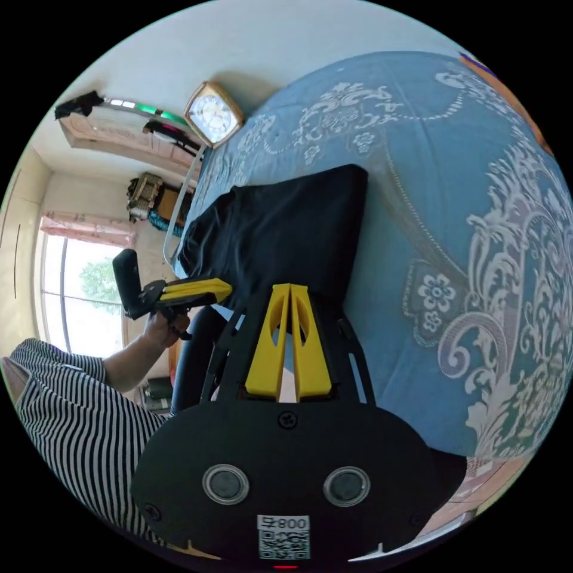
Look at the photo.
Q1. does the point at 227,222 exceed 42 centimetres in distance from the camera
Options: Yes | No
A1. Yes

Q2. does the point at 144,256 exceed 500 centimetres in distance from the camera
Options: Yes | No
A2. No

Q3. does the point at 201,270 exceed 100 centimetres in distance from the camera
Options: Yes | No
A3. No

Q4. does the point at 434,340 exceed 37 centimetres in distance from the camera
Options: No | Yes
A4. No

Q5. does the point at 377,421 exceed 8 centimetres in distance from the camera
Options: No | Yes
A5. No

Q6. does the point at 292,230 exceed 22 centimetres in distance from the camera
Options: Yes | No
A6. Yes

